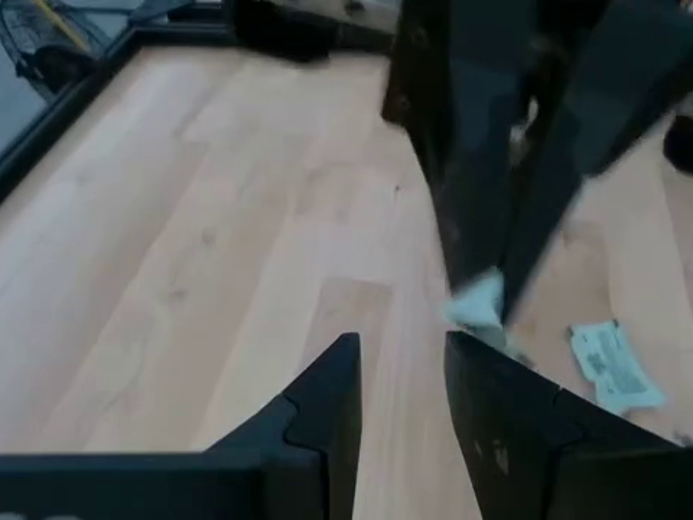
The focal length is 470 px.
What depth would a depth sensor at the camera report for the spot at (344,366)? Report lengths in cm.
Answer:
8.6 centimeters
Can you tell how far the spot at (436,31) is from the camera? Report lengths in cm.
Answer:
11.2 centimeters
Could you figure out which of the spot at (38,435) and the spot at (110,315) is farther away?
Answer:
the spot at (110,315)
Estimate the real-world distance between the spot at (344,366) and the spot at (436,31). Report lengths in cm.
Answer:
8.2 centimeters
